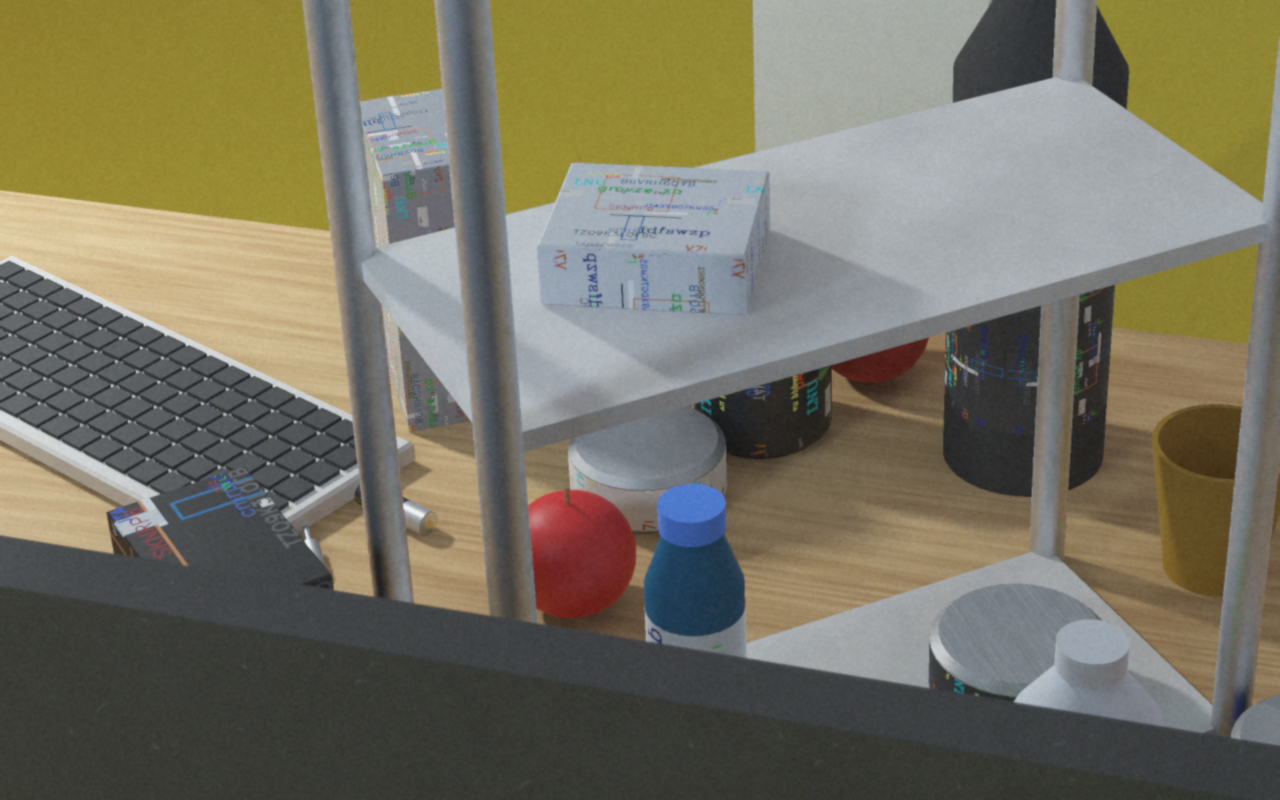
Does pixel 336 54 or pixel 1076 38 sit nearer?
pixel 336 54

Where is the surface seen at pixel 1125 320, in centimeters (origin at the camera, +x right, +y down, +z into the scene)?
(63.1, -10.3, 336.2)

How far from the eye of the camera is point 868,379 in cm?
147.7

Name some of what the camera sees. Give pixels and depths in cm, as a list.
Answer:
- box (655, 238): 102.0 cm
- can (649, 462): 137.2 cm

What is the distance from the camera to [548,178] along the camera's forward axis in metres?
3.76

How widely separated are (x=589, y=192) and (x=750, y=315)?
0.09 metres

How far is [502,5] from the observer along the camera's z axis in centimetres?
429.3

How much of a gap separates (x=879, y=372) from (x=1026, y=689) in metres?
0.40

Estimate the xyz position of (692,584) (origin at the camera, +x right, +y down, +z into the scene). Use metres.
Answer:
(0.023, 0.081, 1.141)

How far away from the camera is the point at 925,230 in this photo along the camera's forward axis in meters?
1.07

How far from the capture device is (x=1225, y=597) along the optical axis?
1.17 m

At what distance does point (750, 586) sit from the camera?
1334mm

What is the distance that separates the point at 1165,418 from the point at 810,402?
0.20 metres

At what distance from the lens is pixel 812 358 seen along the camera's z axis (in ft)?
3.28

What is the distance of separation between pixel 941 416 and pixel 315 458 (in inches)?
13.86

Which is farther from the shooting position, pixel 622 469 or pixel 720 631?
pixel 622 469

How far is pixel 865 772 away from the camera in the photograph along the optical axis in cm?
60.1

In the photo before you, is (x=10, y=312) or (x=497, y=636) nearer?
(x=497, y=636)
